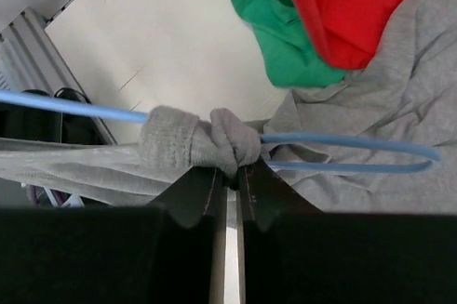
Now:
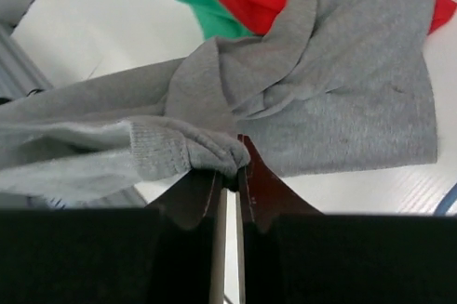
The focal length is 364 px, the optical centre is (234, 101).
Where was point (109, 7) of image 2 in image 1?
[158, 16]
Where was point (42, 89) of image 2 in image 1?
[70, 89]
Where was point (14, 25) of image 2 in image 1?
[48, 19]
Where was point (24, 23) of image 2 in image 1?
[61, 19]
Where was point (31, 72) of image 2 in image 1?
[61, 69]
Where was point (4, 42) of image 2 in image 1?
[35, 34]
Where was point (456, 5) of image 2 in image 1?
out of view
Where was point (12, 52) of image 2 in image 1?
[43, 46]
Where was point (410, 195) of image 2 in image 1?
out of view
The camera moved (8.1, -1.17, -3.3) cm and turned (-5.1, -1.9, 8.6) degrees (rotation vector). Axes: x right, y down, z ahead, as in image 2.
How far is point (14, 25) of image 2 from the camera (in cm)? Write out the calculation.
In image 1: (48, 19)
Lens distortion: small
With the camera's turn undone = (48, 19) rotated by (5.1, 1.9, -8.6) degrees = (47, 14)
Shift in x = 47 - 14 = 33 px
Pixels from centre = 47 - 234 = -187 px
Depth = (focal length * move right - pixels from centre * move ahead) / shift = (364 * 8.1 - (-187) * (-3.3)) / 33 = (2948.4 - 617.1) / 33 = 2331.3 / 33 = 70.6 cm
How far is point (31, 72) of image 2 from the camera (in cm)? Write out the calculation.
In image 1: (61, 69)
Lens distortion: small
With the camera's turn undone = (61, 69) rotated by (5.1, 1.9, -8.6) degrees = (69, 62)
Shift in x = 69 - 31 = 38 px
Pixels from centre = 69 - 234 = -165 px
Depth = (focal length * move right - pixels from centre * move ahead) / shift = (364 * 8.1 - (-165) * (-3.3)) / 38 = (2948.4 - 544.5) / 38 = 2403.9 / 38 = 63.3 cm
